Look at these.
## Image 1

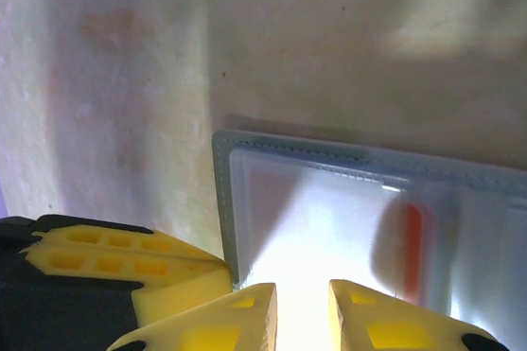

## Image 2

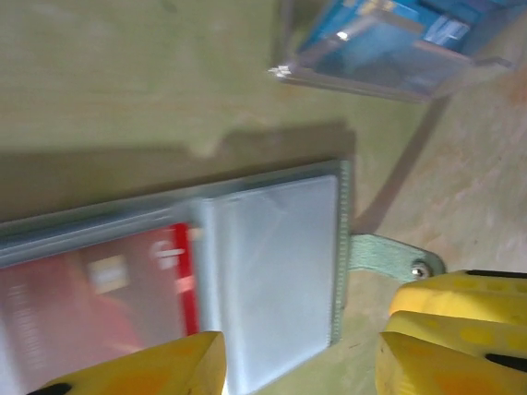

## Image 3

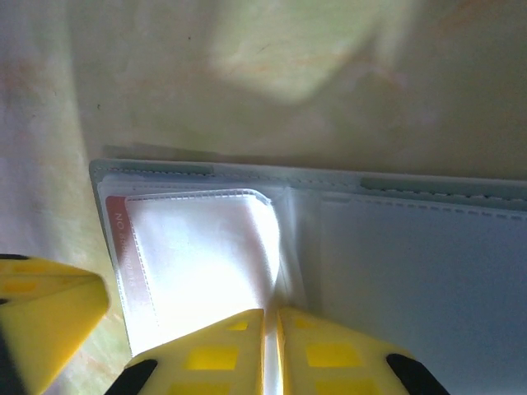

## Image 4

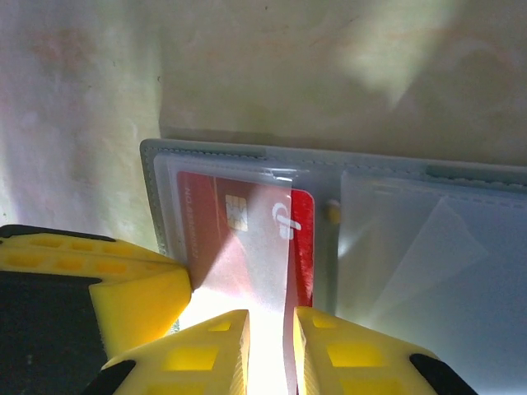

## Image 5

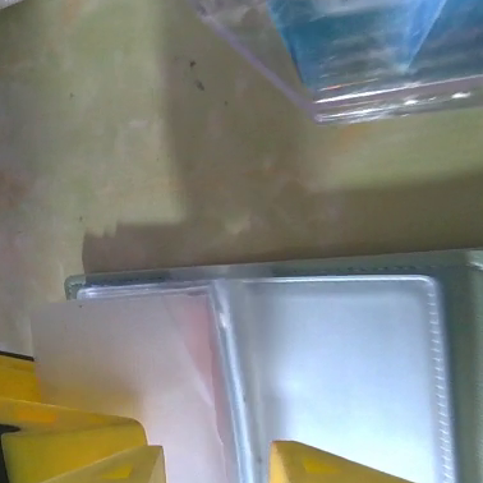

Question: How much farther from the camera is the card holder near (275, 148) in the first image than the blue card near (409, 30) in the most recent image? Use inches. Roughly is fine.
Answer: 1 inch

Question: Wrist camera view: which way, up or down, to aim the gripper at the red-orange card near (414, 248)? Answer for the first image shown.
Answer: up

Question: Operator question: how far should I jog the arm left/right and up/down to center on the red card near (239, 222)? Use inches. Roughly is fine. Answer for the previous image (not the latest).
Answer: left by 0 inches; up by 1 inch

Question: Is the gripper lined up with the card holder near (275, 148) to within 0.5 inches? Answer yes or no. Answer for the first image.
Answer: no

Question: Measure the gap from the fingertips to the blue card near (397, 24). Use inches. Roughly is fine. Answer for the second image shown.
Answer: approximately 4 inches

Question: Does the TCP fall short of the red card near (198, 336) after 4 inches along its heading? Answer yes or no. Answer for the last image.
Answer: no

